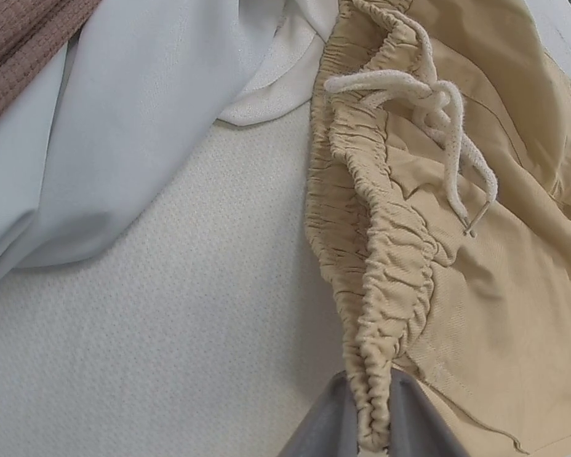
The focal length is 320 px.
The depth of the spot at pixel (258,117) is 123 mm.
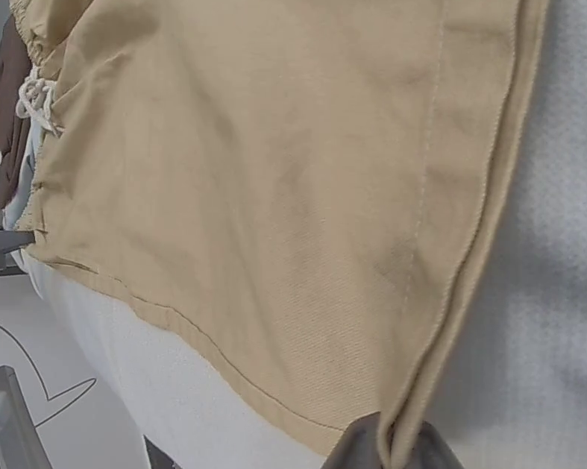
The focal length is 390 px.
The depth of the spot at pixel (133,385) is 271 mm.
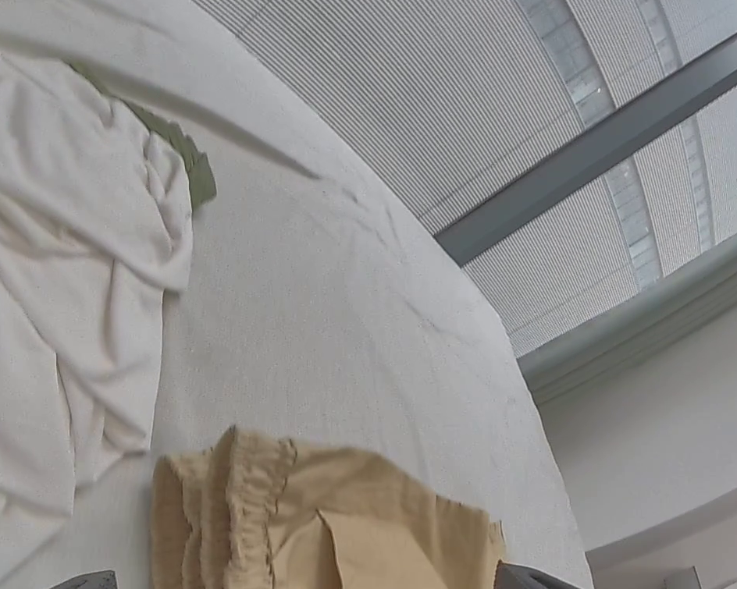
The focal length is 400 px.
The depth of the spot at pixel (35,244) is 137 mm.
